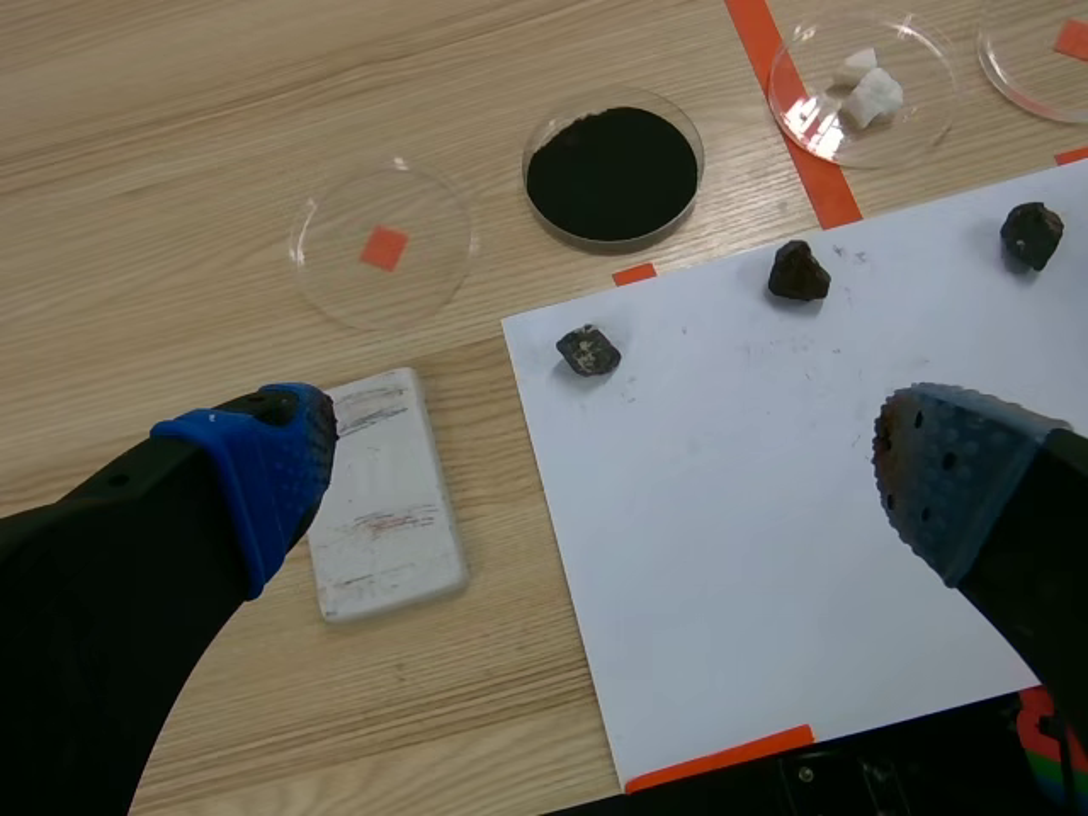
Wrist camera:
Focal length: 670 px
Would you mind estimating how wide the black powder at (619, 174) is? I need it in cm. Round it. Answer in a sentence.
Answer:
The black powder at (619, 174) has a width of 8 centimeters.
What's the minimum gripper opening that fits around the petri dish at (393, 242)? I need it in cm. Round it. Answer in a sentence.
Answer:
The real-world width of the petri dish at (393, 242) is close to 9 centimeters.
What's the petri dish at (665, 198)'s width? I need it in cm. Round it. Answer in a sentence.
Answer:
Edge to edge, the petri dish at (665, 198) spans 9 centimeters.
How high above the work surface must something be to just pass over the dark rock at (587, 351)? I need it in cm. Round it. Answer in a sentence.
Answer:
Measured up from the work surface, the highest point of the dark rock at (587, 351) is at 2 centimeters.
